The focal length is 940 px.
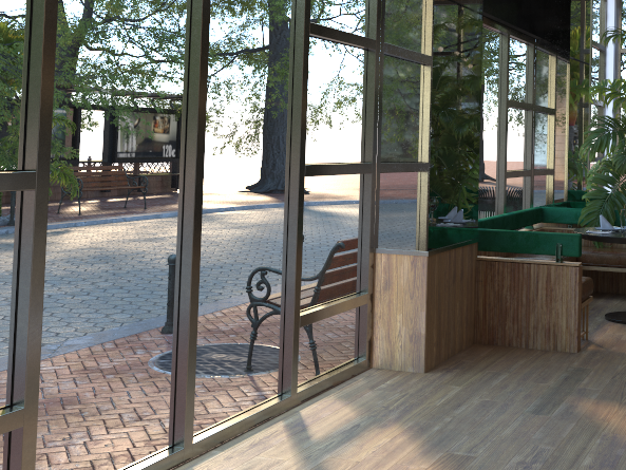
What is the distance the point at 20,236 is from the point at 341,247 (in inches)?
103

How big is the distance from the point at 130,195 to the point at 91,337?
59 cm

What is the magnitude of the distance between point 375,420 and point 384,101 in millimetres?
2104

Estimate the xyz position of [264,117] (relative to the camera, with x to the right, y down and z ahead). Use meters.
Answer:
(-0.26, -0.63, 5.09)

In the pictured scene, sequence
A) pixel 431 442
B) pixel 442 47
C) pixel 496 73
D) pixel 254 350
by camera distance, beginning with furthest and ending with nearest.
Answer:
pixel 496 73 → pixel 442 47 → pixel 254 350 → pixel 431 442

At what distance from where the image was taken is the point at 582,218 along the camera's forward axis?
9225 millimetres

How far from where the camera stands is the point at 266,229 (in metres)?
5.21

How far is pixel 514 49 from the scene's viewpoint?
9150 millimetres

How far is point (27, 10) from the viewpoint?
3601 mm

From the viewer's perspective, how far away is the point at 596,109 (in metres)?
13.0

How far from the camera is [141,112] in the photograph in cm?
422

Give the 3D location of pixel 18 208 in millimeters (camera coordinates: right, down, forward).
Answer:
(-1055, -111, 3674)

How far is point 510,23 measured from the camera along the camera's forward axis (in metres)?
8.49

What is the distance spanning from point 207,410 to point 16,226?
1582mm

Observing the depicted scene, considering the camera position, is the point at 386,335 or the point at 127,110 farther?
the point at 386,335

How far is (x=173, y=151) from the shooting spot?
4439mm

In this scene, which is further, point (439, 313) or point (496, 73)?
point (496, 73)

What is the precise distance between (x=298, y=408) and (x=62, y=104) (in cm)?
238

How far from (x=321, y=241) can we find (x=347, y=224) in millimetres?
358

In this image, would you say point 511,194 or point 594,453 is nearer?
point 594,453

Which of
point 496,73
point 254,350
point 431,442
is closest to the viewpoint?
point 431,442

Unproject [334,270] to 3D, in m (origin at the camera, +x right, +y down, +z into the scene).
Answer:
(0.14, 0.22, 5.95)

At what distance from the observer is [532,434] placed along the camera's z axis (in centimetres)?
489
